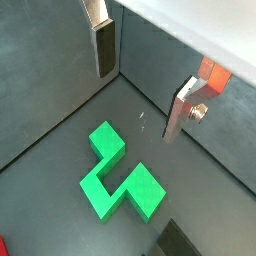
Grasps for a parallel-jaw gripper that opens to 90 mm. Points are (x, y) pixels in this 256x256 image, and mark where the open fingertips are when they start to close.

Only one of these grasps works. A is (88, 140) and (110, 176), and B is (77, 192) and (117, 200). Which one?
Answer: A

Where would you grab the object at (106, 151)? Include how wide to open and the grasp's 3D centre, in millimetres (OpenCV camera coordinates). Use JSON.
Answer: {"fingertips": [[86, 211], [109, 186]], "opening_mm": 50, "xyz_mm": [-47, 94, 279]}

